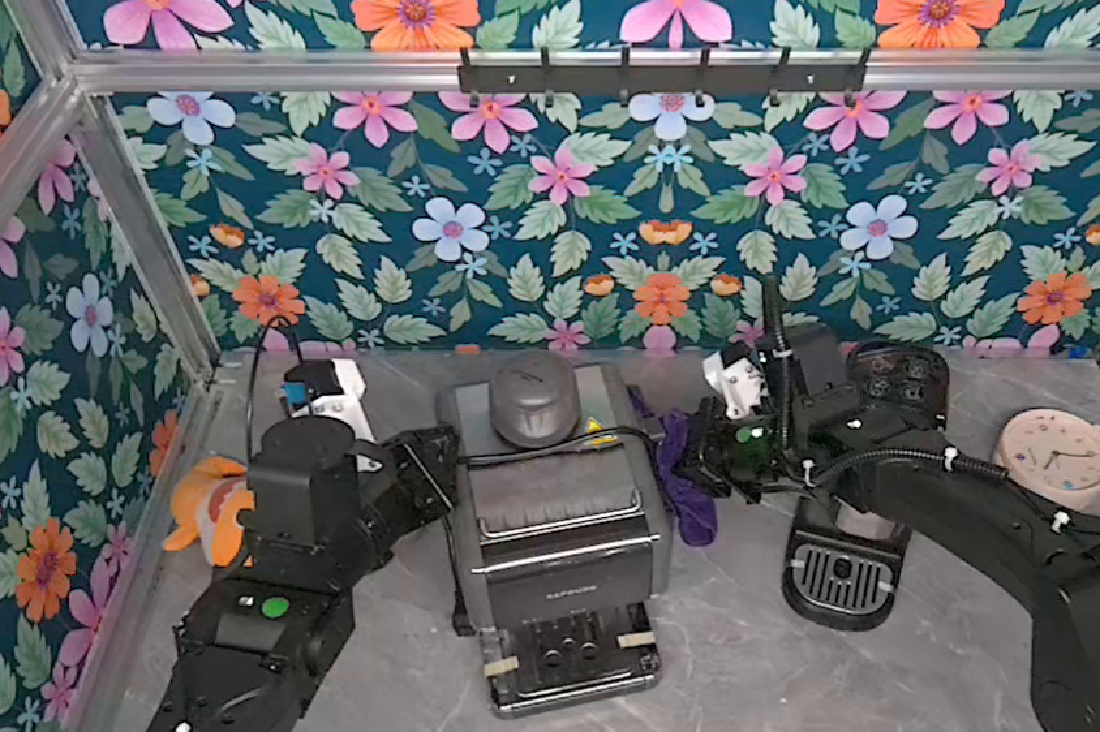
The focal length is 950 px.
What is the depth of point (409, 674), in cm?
95.4
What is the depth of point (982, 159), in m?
1.051
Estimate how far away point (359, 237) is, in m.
1.122
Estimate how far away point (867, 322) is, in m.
1.230
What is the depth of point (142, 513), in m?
1.135
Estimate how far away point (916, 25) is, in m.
0.934
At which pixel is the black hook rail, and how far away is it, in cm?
(628, 80), 93.3 cm
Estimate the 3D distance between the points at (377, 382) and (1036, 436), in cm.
80.1
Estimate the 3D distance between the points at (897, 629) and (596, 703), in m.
0.320
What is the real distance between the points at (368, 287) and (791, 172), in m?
0.528
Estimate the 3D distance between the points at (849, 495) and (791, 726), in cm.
31.1
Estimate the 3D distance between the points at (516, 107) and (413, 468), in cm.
48.9
